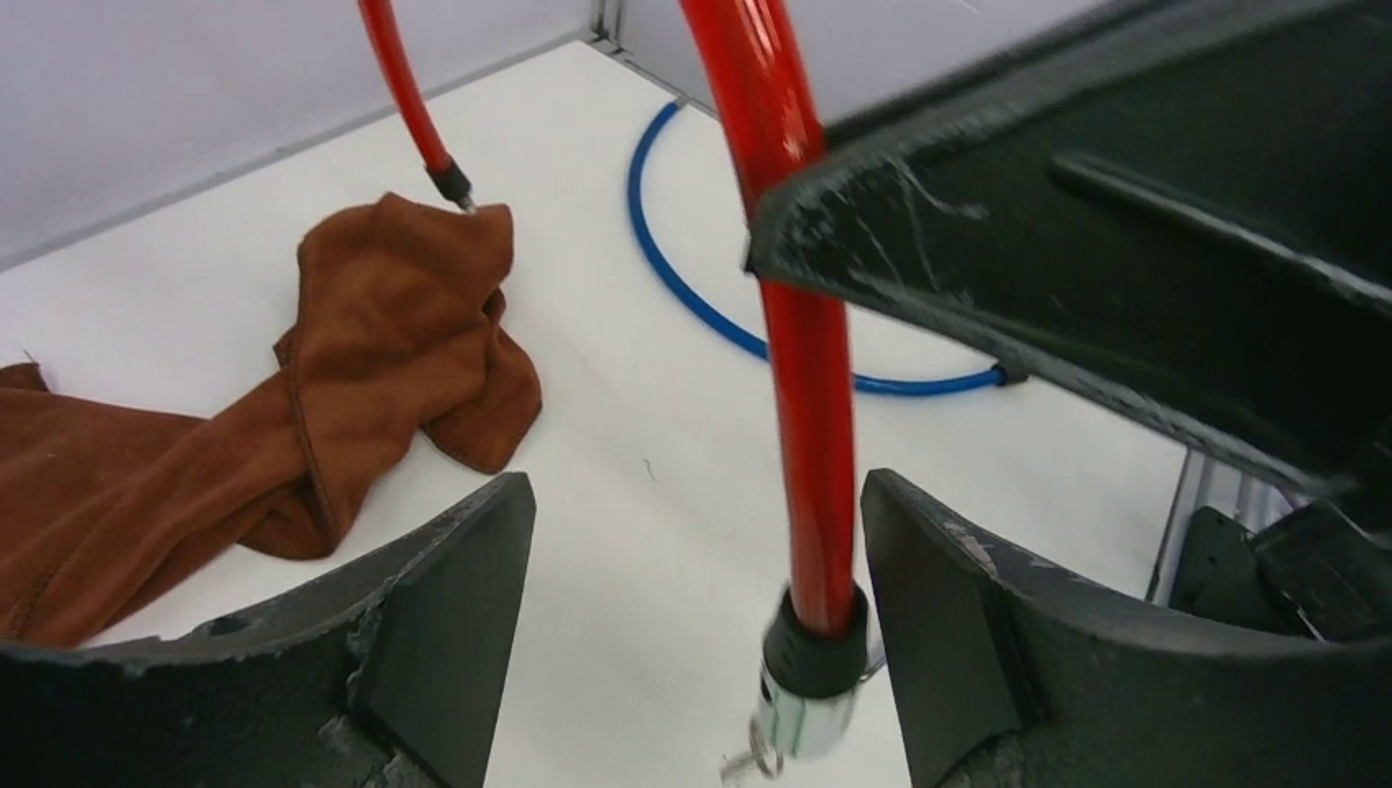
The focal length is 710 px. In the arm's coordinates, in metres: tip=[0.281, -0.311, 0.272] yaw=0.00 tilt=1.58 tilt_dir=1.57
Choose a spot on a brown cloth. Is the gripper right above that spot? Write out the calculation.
Brown cloth: pixel (137, 488)
Going straight down, the gripper lands at: (698, 484)
Offset right in the image ≈ -0.253 m
Offset up in the image ≈ 0.115 m
Image right, in the arm's axes = (cos(yaw), sin(yaw)) = (cos(0.00), sin(0.00)) = (1.000, 0.000)
Image up, in the arm's axes = (-sin(yaw), cos(yaw)) = (0.000, 1.000)
Move = offset right · image right + offset up · image up = -0.253 · (1.000, 0.000) + 0.115 · (0.000, 1.000) = (-0.253, 0.115) m
Goal = tip + move = (0.281, -0.311) + (-0.253, 0.115) = (0.028, -0.196) m
Distance to move = √((-0.253)² + 0.115²) = 0.278 m
Lined up (within 0.02 m)? 0.278 ≥ 0.02, so no
